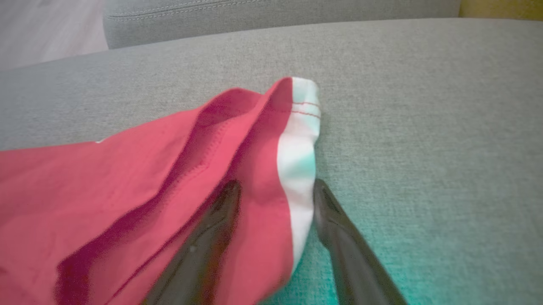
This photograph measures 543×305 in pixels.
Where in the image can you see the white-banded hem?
(299, 161)

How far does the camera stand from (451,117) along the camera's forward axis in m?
0.105

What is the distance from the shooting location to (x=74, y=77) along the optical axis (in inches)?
6.44

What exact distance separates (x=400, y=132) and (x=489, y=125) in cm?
4.5

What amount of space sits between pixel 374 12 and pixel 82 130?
0.341 meters

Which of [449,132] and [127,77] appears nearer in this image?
[449,132]

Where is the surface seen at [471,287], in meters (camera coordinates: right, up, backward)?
(0.075, -0.044, -0.074)

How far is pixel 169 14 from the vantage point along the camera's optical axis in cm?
27.5

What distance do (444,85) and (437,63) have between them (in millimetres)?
20

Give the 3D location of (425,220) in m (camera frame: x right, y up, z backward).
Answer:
(0.064, -0.021, -0.085)

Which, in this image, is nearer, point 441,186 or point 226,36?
point 441,186

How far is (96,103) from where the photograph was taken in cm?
14.4

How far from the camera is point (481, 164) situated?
0.092 meters

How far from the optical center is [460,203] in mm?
85

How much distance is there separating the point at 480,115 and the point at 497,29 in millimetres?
103

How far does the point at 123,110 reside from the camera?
0.136m

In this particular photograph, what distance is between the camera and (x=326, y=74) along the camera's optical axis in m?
0.133

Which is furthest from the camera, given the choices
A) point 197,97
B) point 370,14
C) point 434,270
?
point 370,14
